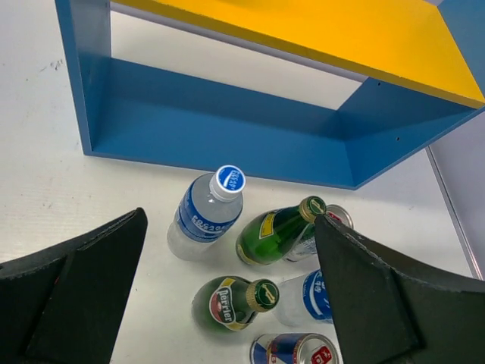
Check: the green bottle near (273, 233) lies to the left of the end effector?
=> no
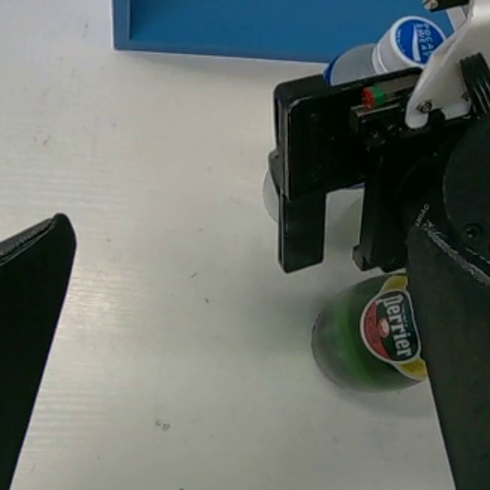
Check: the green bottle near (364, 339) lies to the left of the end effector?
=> no
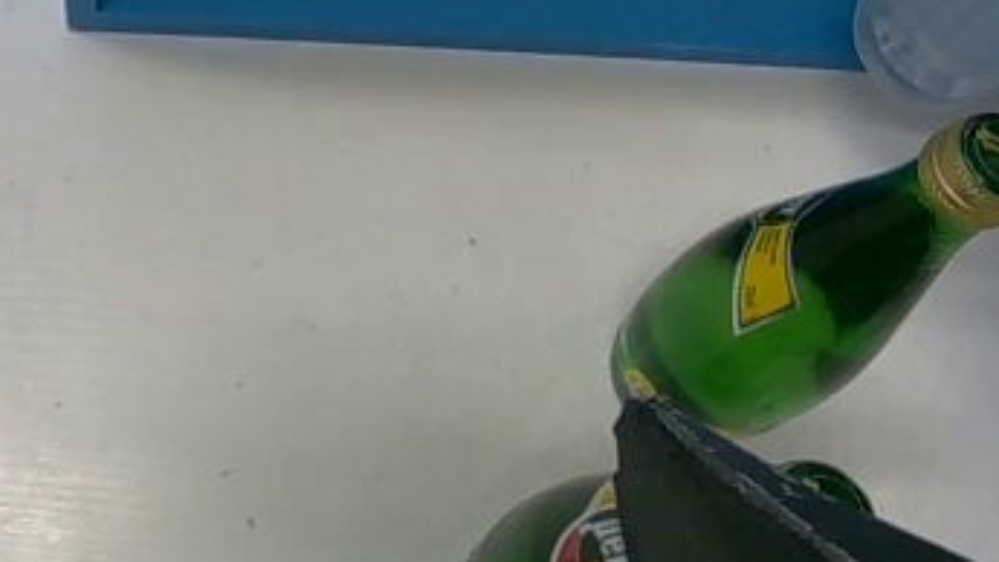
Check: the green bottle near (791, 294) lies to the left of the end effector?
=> no
